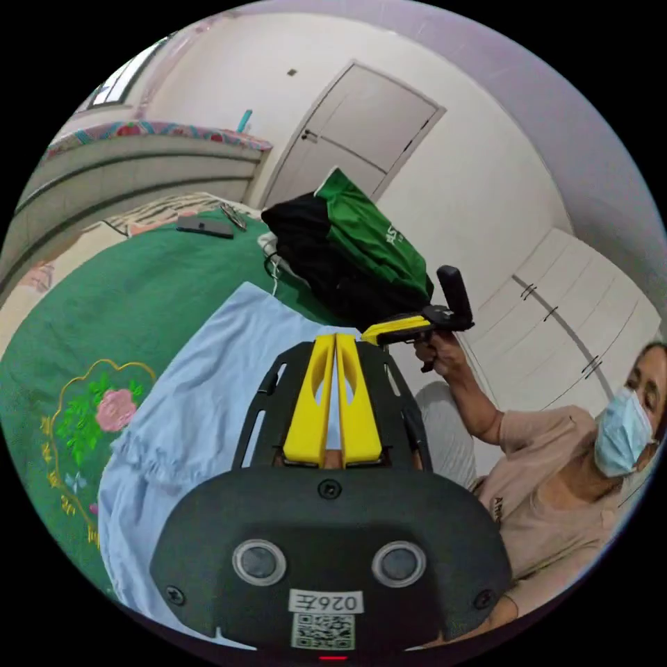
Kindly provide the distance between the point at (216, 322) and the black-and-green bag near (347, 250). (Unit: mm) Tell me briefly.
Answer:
Roughly 298 millimeters in a straight line.
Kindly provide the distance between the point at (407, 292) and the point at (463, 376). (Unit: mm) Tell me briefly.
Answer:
Roughly 234 millimeters in a straight line.
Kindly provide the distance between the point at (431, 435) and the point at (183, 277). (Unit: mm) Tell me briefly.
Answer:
Roughly 585 millimeters in a straight line.
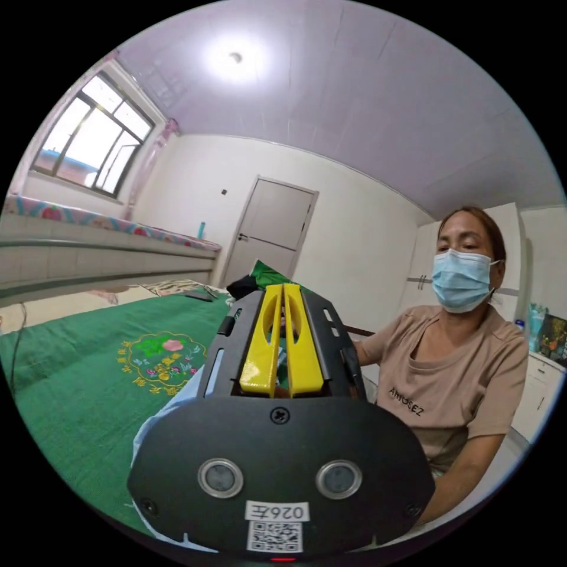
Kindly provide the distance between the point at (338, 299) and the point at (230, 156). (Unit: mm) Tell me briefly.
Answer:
Roughly 3532 millimeters in a straight line.
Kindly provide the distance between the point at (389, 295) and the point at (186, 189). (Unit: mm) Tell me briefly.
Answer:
Roughly 4598 millimeters in a straight line.
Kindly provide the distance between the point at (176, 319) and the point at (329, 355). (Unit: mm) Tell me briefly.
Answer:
Roughly 746 millimeters in a straight line.
